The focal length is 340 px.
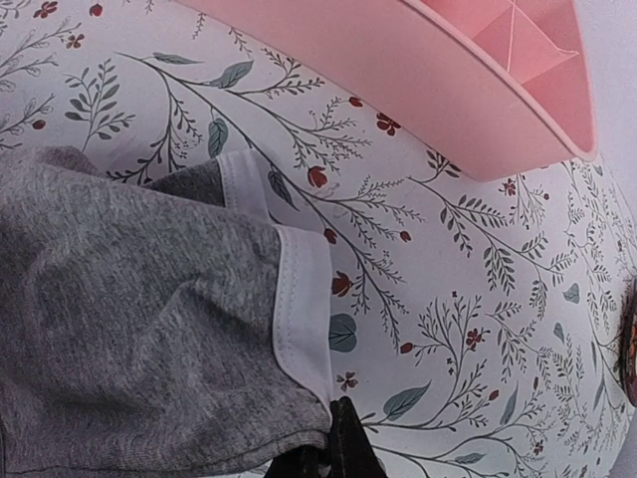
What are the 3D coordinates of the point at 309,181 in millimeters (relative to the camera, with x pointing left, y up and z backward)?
(6, 28, -170)

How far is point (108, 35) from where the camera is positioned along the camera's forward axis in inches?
5.70

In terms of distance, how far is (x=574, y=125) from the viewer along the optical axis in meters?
0.15

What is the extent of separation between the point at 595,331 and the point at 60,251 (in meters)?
0.40

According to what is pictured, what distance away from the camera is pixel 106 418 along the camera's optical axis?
100 mm

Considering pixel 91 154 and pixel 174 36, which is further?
pixel 174 36

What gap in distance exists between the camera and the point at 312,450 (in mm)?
66

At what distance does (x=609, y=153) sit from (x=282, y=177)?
394mm

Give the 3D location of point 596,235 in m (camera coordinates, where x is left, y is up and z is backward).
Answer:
(-0.281, 0.001, -0.265)

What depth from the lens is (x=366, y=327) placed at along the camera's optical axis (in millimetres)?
168

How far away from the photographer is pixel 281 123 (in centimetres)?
17.0

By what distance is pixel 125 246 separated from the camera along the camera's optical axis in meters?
0.10

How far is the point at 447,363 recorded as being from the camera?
0.593 feet

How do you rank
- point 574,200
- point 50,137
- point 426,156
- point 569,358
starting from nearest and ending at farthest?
point 50,137, point 426,156, point 569,358, point 574,200

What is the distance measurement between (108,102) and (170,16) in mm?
67

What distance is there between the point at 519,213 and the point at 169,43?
0.26 metres

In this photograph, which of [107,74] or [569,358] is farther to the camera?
[569,358]
